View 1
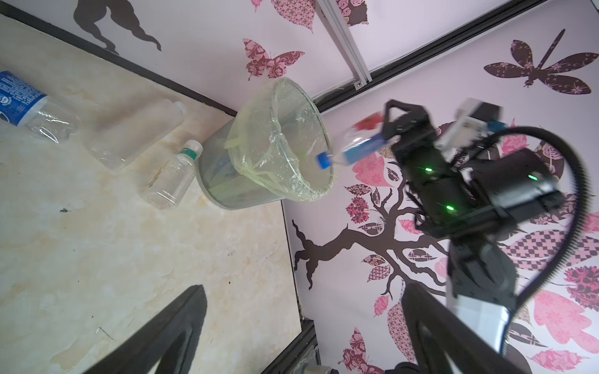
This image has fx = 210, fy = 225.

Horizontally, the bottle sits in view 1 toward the left.
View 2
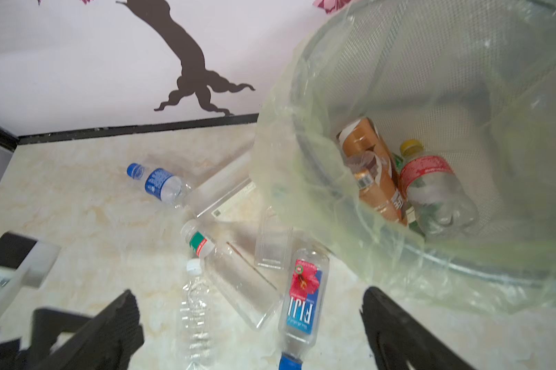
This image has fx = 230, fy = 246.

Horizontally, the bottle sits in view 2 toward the right.
